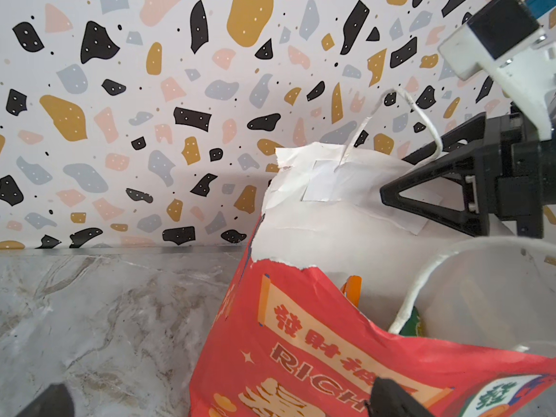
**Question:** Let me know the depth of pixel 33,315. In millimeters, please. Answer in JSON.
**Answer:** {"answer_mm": 340}

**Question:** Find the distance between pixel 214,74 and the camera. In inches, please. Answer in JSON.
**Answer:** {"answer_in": 15.9}

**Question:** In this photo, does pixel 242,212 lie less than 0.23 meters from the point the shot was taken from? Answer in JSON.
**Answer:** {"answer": false}

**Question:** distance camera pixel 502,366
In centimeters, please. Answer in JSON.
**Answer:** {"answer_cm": 16.6}

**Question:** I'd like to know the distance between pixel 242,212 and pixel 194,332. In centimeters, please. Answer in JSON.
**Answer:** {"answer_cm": 21.3}

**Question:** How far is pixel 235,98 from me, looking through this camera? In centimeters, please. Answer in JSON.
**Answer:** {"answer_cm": 43.5}

